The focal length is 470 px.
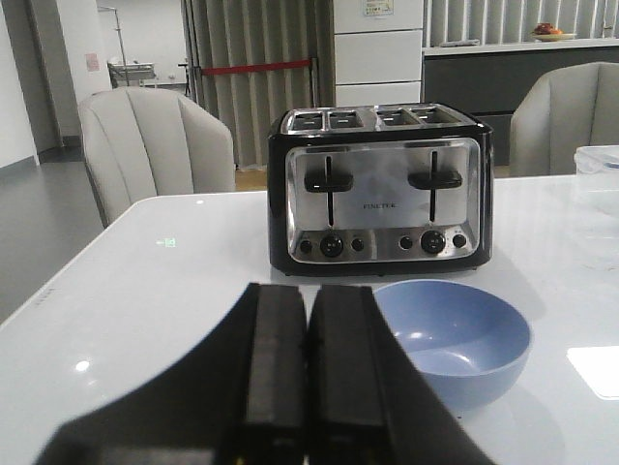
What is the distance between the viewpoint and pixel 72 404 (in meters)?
0.389

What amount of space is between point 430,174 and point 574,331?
20.8 centimetres

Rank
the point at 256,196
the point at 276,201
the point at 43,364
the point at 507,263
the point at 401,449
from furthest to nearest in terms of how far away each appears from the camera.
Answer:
the point at 256,196 > the point at 507,263 > the point at 276,201 > the point at 43,364 > the point at 401,449

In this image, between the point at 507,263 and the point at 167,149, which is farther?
the point at 167,149

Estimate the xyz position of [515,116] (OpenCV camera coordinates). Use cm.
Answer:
(72.3, -33.0, 167.9)

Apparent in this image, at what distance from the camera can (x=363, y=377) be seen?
8.1 centimetres

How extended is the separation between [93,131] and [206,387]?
150.9 cm

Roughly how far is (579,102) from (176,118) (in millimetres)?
1394

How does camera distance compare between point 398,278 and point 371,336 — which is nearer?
point 371,336

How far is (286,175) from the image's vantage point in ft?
1.737

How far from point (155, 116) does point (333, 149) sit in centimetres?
122.6

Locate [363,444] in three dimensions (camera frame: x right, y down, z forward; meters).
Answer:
(0.008, 0.034, 0.070)

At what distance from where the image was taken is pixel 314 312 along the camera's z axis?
10.4cm

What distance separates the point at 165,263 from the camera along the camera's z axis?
0.645m

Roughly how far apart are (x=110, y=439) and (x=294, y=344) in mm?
39

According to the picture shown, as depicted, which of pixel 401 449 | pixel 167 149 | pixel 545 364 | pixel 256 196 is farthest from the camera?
pixel 167 149

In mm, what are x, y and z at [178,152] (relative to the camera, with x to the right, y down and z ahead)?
(-457, -202, 1649)

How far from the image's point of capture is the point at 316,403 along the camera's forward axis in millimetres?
77

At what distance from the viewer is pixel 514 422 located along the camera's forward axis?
1.146 ft

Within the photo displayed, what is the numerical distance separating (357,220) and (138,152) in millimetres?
1222

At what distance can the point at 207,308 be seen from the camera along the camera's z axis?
0.525 meters

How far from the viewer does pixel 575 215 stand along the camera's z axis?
73.5cm

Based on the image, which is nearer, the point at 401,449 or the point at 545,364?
the point at 401,449
